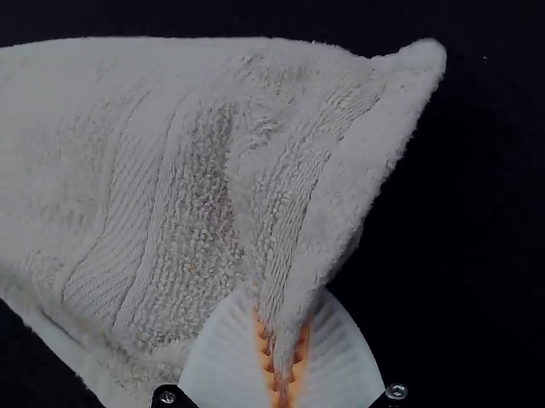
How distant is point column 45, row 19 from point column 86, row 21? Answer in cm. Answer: 5.9 cm.
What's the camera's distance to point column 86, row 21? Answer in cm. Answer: 23.1 cm.
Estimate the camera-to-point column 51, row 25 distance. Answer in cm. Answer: 24.9 cm.
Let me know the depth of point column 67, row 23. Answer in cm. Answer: 24.0 cm.
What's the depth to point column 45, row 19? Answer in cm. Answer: 25.8 cm.
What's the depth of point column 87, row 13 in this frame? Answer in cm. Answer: 23.4 cm.
